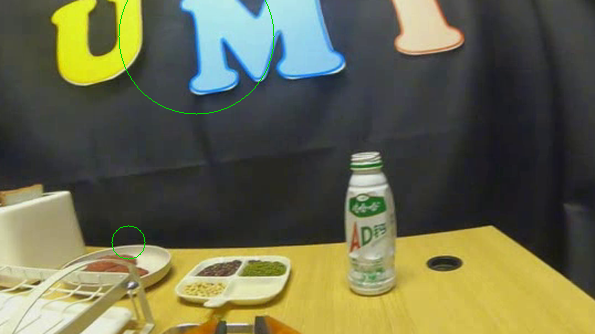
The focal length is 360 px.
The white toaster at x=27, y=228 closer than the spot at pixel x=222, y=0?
Yes
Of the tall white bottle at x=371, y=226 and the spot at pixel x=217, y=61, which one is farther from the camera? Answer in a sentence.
Depth comparison of the spot at pixel x=217, y=61 and the tall white bottle at x=371, y=226: the farther is the spot at pixel x=217, y=61.
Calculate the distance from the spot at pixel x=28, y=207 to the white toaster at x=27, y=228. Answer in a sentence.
The vector from the spot at pixel x=28, y=207 to the white toaster at x=27, y=228 has a length of 1.7 inches.
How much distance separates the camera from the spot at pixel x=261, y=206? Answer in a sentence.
The spot at pixel x=261, y=206 has a depth from the camera of 30.4 inches.
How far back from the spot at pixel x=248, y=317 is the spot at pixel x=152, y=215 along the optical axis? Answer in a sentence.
Measured from the camera, the spot at pixel x=152, y=215 sits behind the spot at pixel x=248, y=317 by 15.4 inches.
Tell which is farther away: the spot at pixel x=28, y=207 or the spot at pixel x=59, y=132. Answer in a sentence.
Of the spot at pixel x=28, y=207 and the spot at pixel x=59, y=132, the more remote from the camera is the spot at pixel x=59, y=132.
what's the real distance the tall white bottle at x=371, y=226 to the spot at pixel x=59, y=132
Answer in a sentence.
The tall white bottle at x=371, y=226 and the spot at pixel x=59, y=132 are 31.1 inches apart.
